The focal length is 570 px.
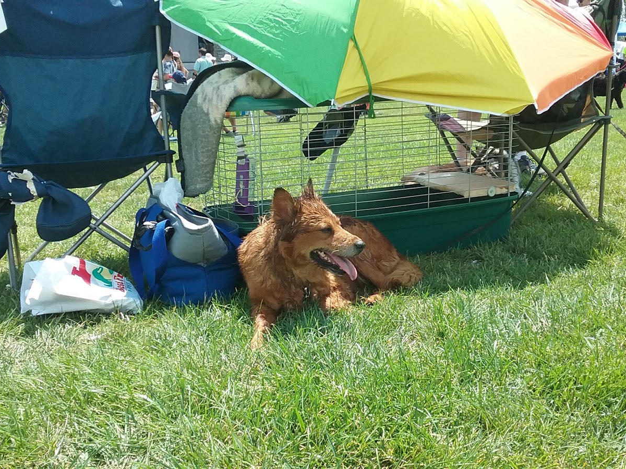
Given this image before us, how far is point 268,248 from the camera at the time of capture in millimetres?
2835

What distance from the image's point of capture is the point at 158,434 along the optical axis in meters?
1.89

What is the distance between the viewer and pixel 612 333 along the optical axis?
244 centimetres

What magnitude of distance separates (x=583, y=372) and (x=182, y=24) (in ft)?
8.64

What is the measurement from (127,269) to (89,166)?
711 mm

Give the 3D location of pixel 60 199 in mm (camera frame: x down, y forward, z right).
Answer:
(-183, 3025, -1336)

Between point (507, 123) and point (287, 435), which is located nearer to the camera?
point (287, 435)

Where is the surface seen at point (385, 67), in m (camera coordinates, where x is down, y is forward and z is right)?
(-0.92, 3.16, 0.40)

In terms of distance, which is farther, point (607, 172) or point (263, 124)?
point (607, 172)

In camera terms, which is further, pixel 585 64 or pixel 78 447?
pixel 585 64

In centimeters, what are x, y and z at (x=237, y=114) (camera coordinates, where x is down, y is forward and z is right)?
(-71, 338, -45)

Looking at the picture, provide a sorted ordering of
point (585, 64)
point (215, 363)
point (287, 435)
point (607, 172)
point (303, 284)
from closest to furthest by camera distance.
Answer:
point (287, 435), point (215, 363), point (303, 284), point (585, 64), point (607, 172)

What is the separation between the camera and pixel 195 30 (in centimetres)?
316

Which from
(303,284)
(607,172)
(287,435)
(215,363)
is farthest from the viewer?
(607,172)

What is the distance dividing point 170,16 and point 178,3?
0.09m

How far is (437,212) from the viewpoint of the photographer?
3796 mm

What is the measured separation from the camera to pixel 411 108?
12.2ft

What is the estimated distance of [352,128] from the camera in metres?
3.71

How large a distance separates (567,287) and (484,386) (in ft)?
3.92

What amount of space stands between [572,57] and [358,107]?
1.32 m

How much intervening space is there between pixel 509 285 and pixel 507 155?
1399 mm

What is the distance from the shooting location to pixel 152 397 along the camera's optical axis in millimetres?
2055

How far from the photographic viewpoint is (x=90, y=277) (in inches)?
118
